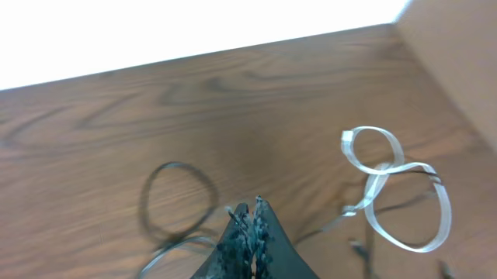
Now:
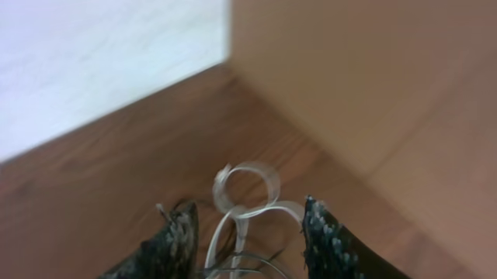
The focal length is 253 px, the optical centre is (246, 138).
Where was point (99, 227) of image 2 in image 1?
[269, 133]
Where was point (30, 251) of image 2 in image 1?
[217, 131]
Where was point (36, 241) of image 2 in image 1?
[221, 125]
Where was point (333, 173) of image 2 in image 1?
[483, 166]
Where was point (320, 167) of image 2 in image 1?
[470, 156]
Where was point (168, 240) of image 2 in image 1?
on the gripper
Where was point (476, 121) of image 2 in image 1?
out of view
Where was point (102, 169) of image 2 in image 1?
[273, 87]
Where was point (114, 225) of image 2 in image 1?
[281, 137]
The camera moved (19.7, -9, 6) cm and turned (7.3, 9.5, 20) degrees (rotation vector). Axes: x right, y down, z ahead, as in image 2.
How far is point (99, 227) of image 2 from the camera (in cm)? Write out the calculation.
Same point in image 1: (269, 133)
Lens distortion: small
Without the rotation = (269, 133) rotated by (-7.3, -9.5, -20) degrees = (230, 164)
Disparity in x = 230 - 99 = 131 px
Pixels from centre = 230 - 246 = -16 px
Depth = (focal length × move right - pixels from centre × move ahead) / disparity = (253 × 19.7 - (-16) × 6) / 131 = (4984.1 - (-96)) / 131 = 5080.1 / 131 = 38.8 cm
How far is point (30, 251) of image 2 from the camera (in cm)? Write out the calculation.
Same point in image 1: (217, 131)
Lens distortion: small
Without the rotation = (217, 131) rotated by (-7.3, -9.5, -20) degrees = (179, 181)
Disparity in x = 179 - 30 = 149 px
Pixels from centre = 179 - 246 = -67 px
Depth = (focal length × move right - pixels from centre × move ahead) / disparity = (253 × 19.7 - (-67) × 6) / 149 = (4984.1 - (-402)) / 149 = 5386.1 / 149 = 36.1 cm
